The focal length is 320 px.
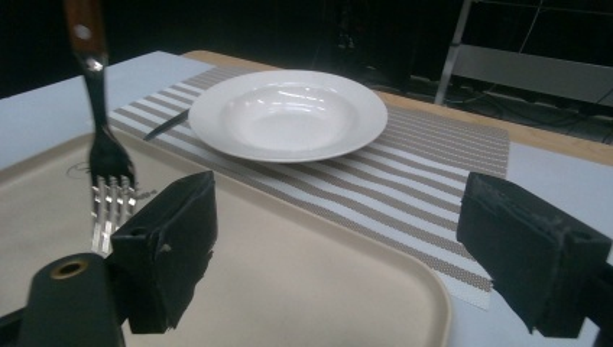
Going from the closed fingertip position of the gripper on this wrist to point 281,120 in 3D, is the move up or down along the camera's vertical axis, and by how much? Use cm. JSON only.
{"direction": "up", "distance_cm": 6.9}

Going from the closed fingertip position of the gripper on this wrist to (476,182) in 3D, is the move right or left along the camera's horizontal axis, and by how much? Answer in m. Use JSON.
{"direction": "right", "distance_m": 0.037}

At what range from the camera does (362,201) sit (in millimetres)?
278

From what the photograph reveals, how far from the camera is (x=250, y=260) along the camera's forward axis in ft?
0.737

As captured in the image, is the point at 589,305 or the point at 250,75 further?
the point at 250,75

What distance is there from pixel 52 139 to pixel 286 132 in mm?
263

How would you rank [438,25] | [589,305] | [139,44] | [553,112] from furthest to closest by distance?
[553,112] > [438,25] > [139,44] > [589,305]

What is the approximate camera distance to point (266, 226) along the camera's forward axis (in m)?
0.250

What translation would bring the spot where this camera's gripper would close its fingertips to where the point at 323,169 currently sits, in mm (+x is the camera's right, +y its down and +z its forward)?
(8, -10, 201)

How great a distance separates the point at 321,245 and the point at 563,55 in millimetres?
1846

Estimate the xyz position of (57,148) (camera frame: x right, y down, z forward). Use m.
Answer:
(-0.251, -0.025, 0.314)

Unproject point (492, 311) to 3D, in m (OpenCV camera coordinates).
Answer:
(0.119, 0.089, 0.200)

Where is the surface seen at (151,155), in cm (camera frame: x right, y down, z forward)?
(-15.8, -1.8, 31.9)

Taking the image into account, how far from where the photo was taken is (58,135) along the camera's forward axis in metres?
0.357

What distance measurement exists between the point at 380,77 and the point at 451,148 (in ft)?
5.456

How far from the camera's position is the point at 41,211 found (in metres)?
0.258

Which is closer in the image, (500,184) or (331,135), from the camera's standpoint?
(500,184)

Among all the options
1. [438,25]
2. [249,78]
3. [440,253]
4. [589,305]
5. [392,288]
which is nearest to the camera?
[589,305]

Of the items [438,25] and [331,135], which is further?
[438,25]

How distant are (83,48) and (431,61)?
1.966m

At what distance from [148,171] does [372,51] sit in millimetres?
1817

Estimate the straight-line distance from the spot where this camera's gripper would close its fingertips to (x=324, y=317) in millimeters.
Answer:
115

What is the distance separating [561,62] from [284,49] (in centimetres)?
122.4

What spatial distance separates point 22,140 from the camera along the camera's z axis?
0.347 metres

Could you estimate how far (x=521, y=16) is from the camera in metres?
1.484

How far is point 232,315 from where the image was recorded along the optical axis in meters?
0.193

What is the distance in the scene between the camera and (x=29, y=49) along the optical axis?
655 mm
